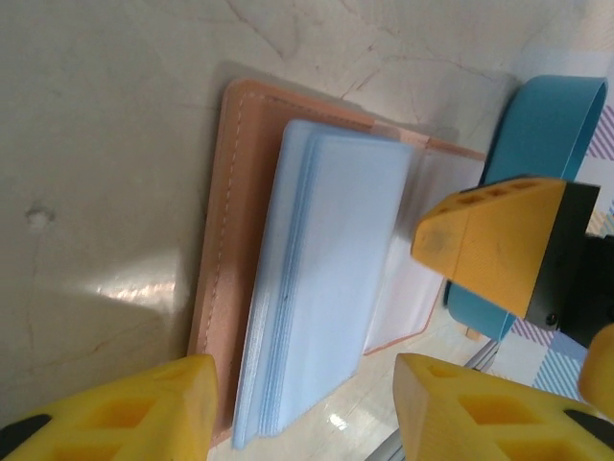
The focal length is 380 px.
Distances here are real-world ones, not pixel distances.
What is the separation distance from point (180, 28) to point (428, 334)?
0.894 feet

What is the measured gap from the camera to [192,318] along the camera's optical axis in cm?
9.7

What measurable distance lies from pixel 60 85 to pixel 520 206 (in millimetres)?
148

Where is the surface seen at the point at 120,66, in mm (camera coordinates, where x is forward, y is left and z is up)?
(65, 31, 29)

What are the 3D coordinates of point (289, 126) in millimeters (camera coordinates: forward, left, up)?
(87, 3, 24)

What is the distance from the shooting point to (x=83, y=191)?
0.067 meters

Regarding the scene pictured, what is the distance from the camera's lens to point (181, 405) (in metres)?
0.068

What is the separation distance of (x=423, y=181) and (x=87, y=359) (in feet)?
0.464

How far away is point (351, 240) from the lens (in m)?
0.119

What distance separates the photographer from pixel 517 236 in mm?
146

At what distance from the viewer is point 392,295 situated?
0.580ft

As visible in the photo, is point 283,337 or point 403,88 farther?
point 403,88

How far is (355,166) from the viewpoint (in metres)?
0.107

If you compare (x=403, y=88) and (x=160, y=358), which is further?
(x=403, y=88)

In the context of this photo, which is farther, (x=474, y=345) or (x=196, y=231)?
(x=474, y=345)

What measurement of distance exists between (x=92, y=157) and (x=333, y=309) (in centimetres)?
8.4

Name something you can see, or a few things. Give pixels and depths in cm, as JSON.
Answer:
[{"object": "tabletop", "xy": [106, 144], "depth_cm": 6.7}, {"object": "card holder", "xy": [317, 279], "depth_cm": 11.0}]

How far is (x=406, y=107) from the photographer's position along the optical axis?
14.5 centimetres
